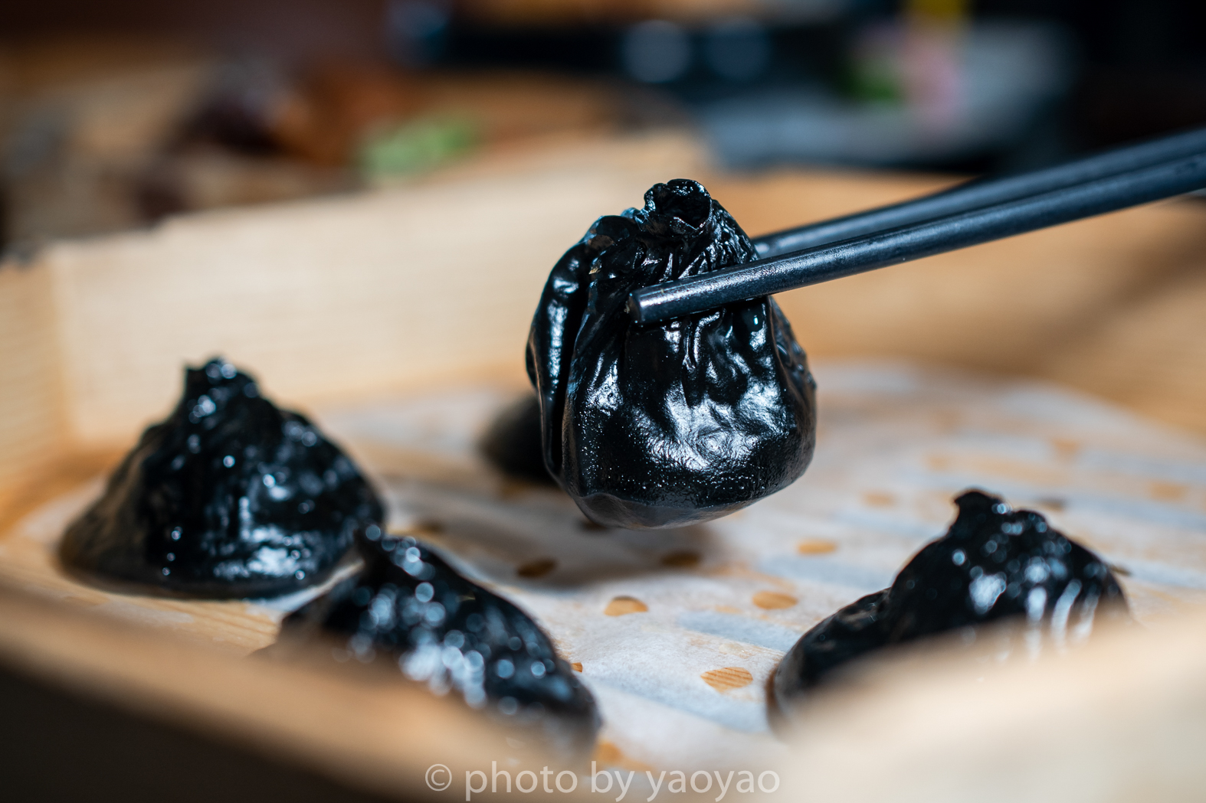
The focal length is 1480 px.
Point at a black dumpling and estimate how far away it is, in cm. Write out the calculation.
Location: (966, 592)
Edges: (775, 672), (1096, 556)
Size in pixels = sqrt((1096 - 775)**2 + (672 - 556)**2) = 341 px
Real size ~ 5.0 cm
Depth = focal length * real size / size in pixels = 1480 * 5.0 / 341 = 21.7 cm
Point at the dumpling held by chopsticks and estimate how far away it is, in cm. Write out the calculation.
Location: (667, 374)
Edges: (628, 210), (699, 521)
Size in pixels = sqrt((699 - 628)**2 + (521 - 210)**2) = 319 px
Real size ~ 5.0 cm
Depth = focal length * real size / size in pixels = 1480 * 5.0 / 319 = 23.2 cm
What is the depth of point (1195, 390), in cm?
33.7
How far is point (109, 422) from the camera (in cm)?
33.2
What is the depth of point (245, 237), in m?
0.35
